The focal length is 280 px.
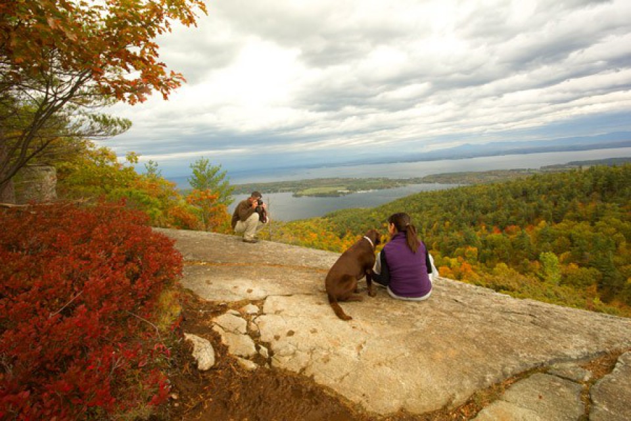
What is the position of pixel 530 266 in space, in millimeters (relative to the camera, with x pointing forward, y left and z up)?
(46625, -36143, -9436)

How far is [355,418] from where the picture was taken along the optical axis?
255 cm

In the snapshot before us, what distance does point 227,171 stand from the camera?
19.6 meters

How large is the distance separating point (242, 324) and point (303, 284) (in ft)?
5.51

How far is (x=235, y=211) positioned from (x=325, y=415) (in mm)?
6590

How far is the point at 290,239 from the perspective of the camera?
12.1m

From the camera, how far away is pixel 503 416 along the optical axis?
257 centimetres

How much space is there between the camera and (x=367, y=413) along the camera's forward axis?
2.60 m

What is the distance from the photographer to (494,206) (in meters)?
71.1

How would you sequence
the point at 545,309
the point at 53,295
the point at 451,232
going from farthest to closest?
1. the point at 451,232
2. the point at 545,309
3. the point at 53,295

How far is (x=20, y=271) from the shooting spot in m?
2.42

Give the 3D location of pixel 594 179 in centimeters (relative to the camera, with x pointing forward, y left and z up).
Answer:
(6500, -6531, 731)

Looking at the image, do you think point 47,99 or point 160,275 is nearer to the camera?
point 160,275

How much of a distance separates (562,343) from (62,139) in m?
10.3

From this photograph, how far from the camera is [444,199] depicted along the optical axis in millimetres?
79438

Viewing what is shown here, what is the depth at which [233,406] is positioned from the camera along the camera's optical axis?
8.34 feet

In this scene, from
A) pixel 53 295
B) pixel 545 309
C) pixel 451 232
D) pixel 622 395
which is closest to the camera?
pixel 53 295

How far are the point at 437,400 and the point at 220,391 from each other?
214 cm

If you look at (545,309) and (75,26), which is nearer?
(75,26)

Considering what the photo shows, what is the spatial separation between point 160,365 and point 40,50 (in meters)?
3.95

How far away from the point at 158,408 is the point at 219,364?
727mm

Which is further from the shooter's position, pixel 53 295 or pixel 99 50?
pixel 99 50

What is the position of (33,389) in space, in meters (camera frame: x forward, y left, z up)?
(1.64, 1.67, -1.06)
